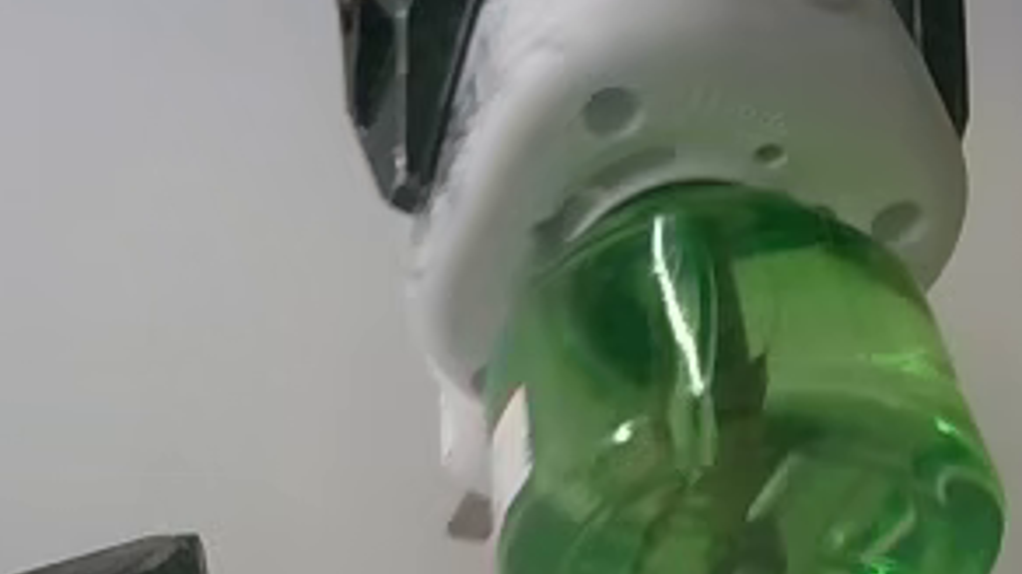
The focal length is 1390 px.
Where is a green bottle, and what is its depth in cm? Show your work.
Pixel: (747, 481)
Edge pixels: (500, 539), (945, 360)
Span in pixels = sqrt((945 - 500)**2 + (539 - 360)**2) = 480 px
Real span ~ 4.6 cm
Distance from the camera = focal length * real span / span in pixels = 1390 * 4.6 / 480 = 13.3 cm
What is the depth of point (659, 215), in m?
0.138
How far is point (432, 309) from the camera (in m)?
0.152
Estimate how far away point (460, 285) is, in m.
0.149
